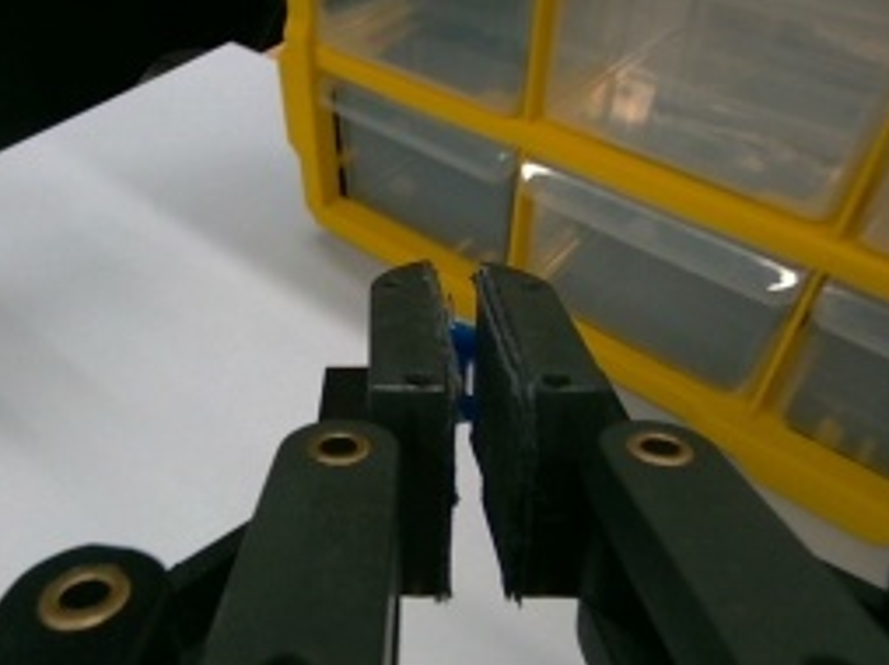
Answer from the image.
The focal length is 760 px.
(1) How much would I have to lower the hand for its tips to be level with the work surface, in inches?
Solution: around 8.0 in
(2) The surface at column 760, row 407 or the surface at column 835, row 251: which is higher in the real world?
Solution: the surface at column 835, row 251
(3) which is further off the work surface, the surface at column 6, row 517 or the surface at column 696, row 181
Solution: the surface at column 696, row 181
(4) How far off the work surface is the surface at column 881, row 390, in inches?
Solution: around 2.4 in
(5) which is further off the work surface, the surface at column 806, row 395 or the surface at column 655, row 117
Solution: the surface at column 655, row 117
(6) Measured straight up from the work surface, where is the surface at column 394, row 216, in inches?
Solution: around 1.1 in
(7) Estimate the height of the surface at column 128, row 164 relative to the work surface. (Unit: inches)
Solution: around 0.0 in
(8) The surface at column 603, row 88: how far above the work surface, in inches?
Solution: around 5.6 in
